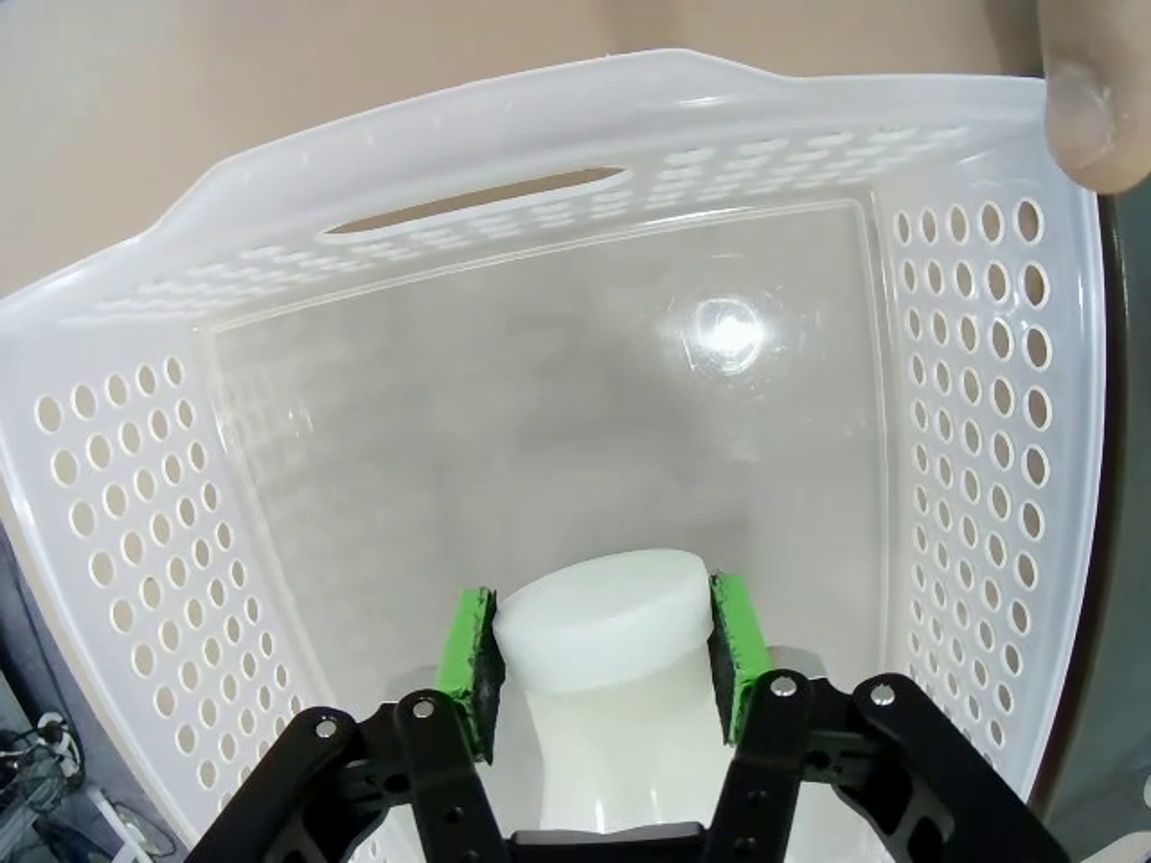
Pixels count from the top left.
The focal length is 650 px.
Considering only the image's vertical axis, the way the white cap near <614, 619> lies from the glossy perforated white plastic basket near <761, 322> is down.
To be in the horizontal centre of the wrist-camera image, the glossy perforated white plastic basket near <761, 322> would need to be nudged to the left.
